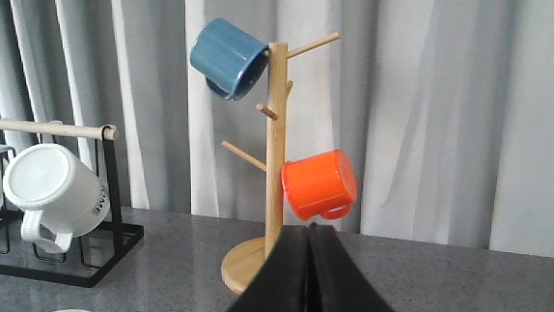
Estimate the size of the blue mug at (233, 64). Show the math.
Physical size ≈ 7.9 cm
Edge pixels: (196, 42), (257, 78)
Size in the image = √((257 − 196)² + (78 − 42)²) = 71 px
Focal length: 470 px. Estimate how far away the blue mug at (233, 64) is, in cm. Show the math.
Distance = focal length × physical size / size in the image = 470 × 7.9 / 71 = 52.3 cm
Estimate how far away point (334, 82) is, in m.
0.64
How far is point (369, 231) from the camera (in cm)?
71.6
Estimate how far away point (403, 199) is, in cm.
68.4
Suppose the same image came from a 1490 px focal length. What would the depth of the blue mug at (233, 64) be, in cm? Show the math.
Distance = focal length × physical size / size in the image = 1490 × 7.9 / 71 = 165.8 cm
